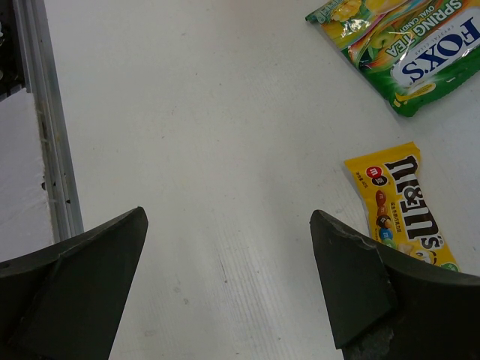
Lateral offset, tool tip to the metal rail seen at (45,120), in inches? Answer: 11.0 inches to the left.
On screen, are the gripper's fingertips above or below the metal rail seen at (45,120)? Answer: The gripper's fingertips appear below the metal rail seen at (45,120) in the photo.
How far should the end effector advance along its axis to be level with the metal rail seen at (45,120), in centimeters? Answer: Estimated 25.6 centimeters.
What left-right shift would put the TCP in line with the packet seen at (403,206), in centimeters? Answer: It's 14.3 centimeters to the right.
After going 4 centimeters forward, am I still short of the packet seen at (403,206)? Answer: Yes
